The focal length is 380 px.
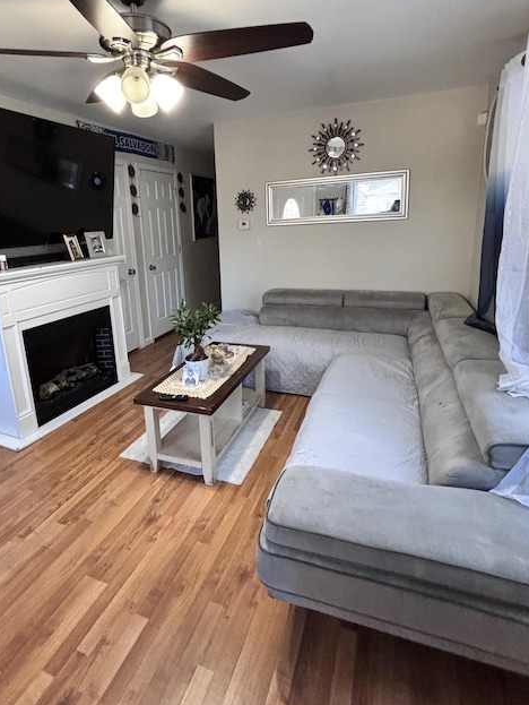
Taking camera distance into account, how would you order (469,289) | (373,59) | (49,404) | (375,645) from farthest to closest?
1. (469,289)
2. (49,404)
3. (373,59)
4. (375,645)

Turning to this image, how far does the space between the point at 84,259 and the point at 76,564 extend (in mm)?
2175

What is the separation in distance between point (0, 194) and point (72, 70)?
88 centimetres

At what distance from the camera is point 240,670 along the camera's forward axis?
1.34m

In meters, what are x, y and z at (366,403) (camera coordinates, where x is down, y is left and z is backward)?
(0.25, -0.52, -2.11)

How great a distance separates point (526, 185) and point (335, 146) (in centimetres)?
215

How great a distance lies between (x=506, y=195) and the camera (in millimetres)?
2019

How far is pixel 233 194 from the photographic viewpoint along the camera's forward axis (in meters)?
3.81

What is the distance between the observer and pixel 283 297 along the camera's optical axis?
376 centimetres

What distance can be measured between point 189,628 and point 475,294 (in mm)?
3107

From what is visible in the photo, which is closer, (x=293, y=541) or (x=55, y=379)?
(x=293, y=541)

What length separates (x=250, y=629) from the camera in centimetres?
146

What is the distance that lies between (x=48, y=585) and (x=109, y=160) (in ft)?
9.51

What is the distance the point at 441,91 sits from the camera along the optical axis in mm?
3074

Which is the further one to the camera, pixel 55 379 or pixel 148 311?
pixel 148 311

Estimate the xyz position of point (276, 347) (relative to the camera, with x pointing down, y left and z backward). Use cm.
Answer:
(-6, -8, -306)

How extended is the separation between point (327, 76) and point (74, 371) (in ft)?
9.84

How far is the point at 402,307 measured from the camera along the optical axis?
3.46 meters

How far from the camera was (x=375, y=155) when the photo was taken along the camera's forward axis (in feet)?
11.0

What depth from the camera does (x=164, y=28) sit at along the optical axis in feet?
4.60

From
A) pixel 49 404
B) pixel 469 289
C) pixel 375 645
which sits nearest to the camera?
pixel 375 645

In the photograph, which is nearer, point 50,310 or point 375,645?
point 375,645

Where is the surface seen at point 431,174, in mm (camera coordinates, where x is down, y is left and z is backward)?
(-1565, -1436, -3311)
